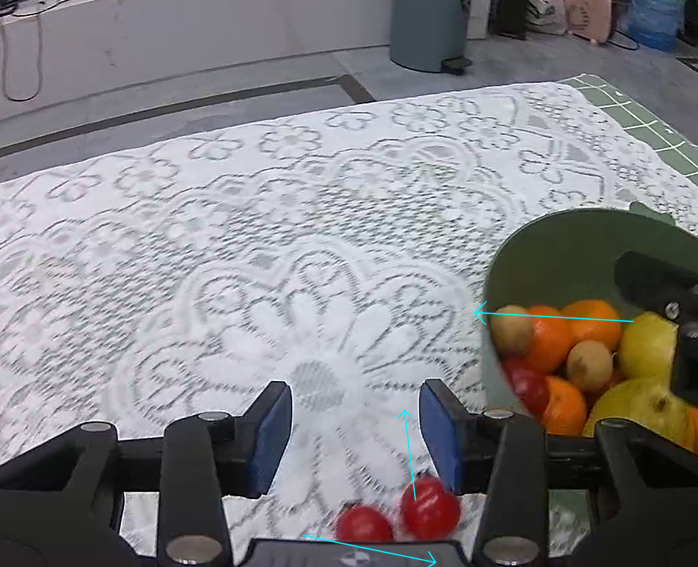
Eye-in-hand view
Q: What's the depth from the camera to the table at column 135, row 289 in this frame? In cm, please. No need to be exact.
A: Measured from the camera, the table at column 135, row 289 is 37 cm away.
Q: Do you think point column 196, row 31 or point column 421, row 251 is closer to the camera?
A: Between point column 196, row 31 and point column 421, row 251, the one more in the foreground is point column 421, row 251.
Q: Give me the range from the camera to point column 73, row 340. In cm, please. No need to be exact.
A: The distance from the camera to point column 73, row 340 is 33 cm.
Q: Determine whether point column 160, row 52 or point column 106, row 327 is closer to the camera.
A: Between point column 160, row 52 and point column 106, row 327, the lens is nearest to point column 106, row 327.
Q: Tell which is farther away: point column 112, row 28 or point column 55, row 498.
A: Seen from the camera, of point column 112, row 28 and point column 55, row 498 the further one is point column 112, row 28.
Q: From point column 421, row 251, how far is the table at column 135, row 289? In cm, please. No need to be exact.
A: Measured in 3D, the distance from point column 421, row 251 to the table at column 135, row 289 is 21 cm.
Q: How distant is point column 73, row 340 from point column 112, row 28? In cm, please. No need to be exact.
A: The distance from point column 112, row 28 to point column 73, row 340 is 140 cm.
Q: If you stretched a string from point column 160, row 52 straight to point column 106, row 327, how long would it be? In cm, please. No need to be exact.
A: As the crow flies, point column 160, row 52 to point column 106, row 327 is 142 cm.
